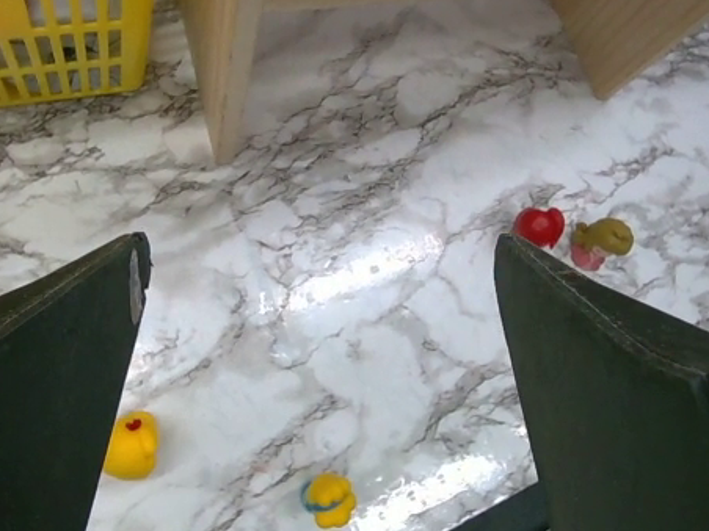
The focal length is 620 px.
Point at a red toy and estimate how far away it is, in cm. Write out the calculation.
Position in the image: (541, 226)
Endpoints: (519, 213), (561, 234)
Size in the image = √((561 - 519)² + (234 - 213)²) = 47 px
Real size ≈ 3.7 cm
Distance from the camera = focal length · real size / size in the image = 620 · 3.7 / 47 = 48.8 cm
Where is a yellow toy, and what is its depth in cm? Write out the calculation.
Position in the image: (130, 458)
Endpoints: (127, 478), (137, 413)
Size in the image = √((137 - 127)² + (478 - 413)²) = 66 px
Real size ≈ 3.7 cm
Distance from the camera = focal length · real size / size in the image = 620 · 3.7 / 66 = 34.8 cm
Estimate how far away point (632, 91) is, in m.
0.64
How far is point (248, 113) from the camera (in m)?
0.52
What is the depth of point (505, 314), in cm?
14.1
